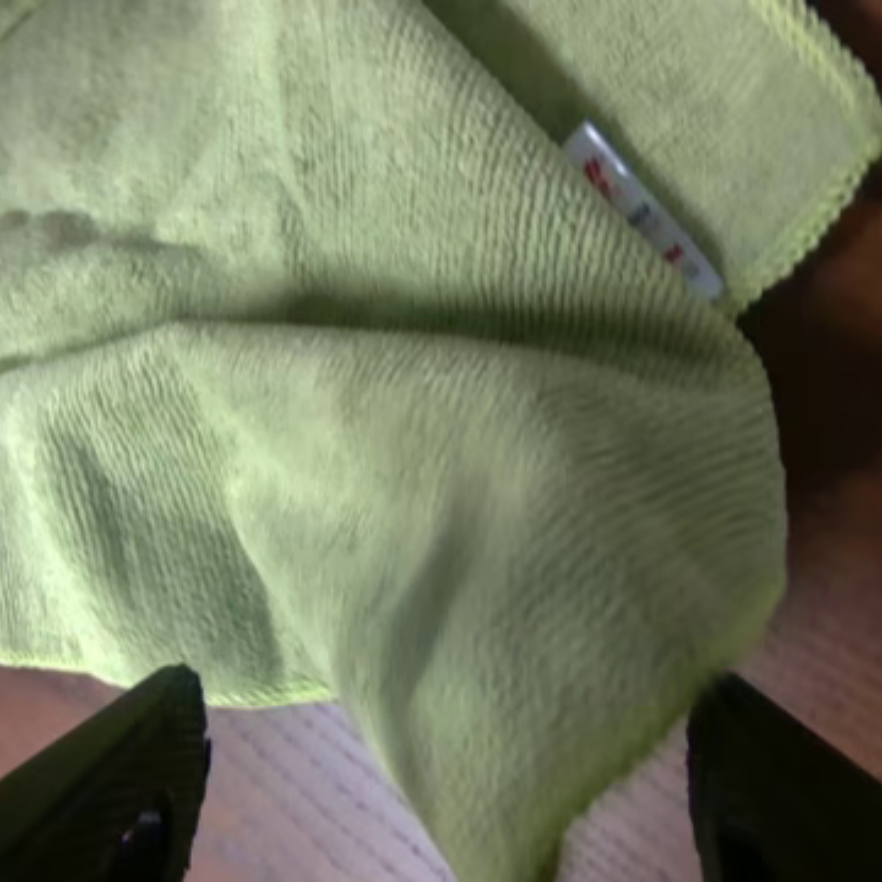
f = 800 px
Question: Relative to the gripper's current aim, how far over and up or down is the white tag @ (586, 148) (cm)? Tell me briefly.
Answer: Jog 2.4 cm to the right and 6.0 cm up.

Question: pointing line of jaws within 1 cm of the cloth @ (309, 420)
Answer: No.

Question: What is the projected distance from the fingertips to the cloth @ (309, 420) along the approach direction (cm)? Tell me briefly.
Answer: 5.7 cm from the fingertips.

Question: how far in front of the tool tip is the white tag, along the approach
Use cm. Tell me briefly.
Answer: That'd be 7.2 cm.

